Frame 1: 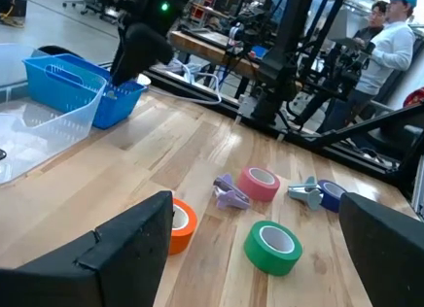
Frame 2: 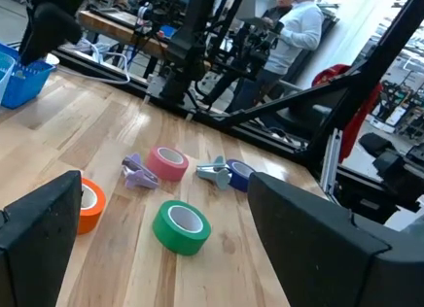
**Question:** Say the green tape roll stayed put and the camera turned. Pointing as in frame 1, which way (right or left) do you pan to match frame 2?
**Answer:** Right.

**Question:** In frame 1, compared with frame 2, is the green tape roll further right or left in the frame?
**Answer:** Right.

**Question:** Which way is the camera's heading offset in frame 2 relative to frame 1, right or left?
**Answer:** Right.

